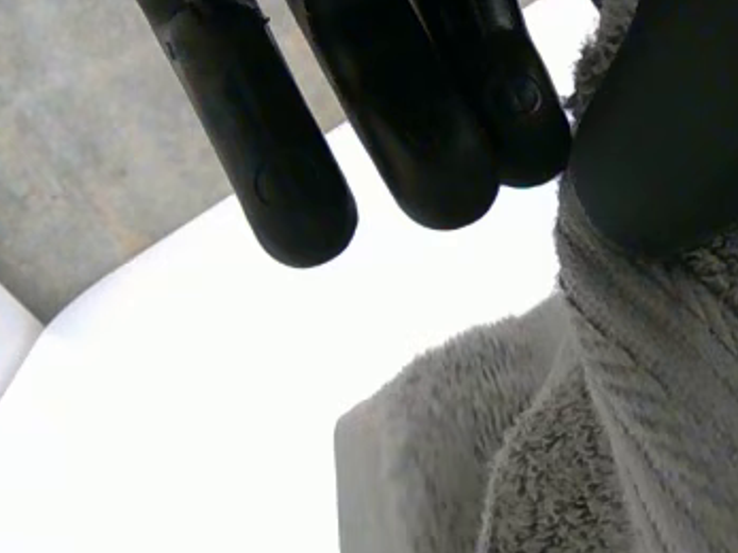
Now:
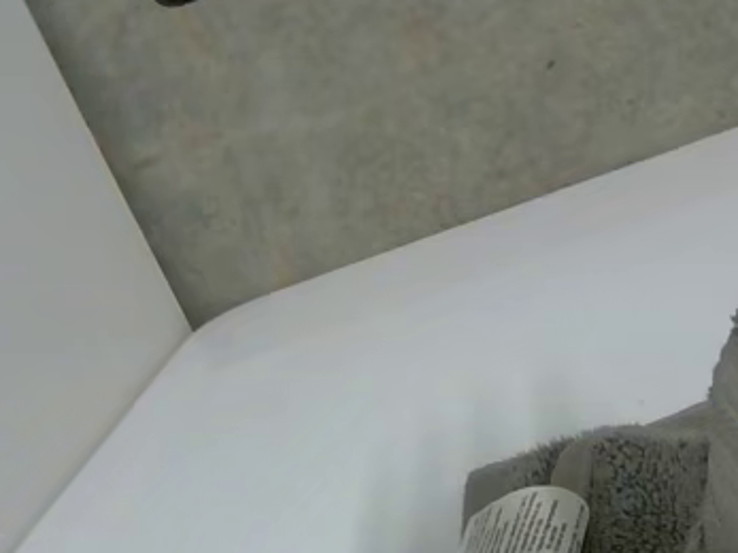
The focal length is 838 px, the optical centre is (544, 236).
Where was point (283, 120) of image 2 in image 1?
[75, 69]
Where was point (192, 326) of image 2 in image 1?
[41, 321]
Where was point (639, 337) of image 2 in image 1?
[509, 216]
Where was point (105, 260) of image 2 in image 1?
out of view
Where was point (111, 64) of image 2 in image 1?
out of view
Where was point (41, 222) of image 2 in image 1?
out of view
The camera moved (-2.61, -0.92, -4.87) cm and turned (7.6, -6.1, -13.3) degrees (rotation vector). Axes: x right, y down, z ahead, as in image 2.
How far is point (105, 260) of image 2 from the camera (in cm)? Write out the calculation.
Same point in image 1: out of view, so can't triangulate
Depth ≈ 60.4 cm
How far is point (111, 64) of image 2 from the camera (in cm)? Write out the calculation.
Same point in image 1: out of view, so can't triangulate
Depth ≈ 64.7 cm
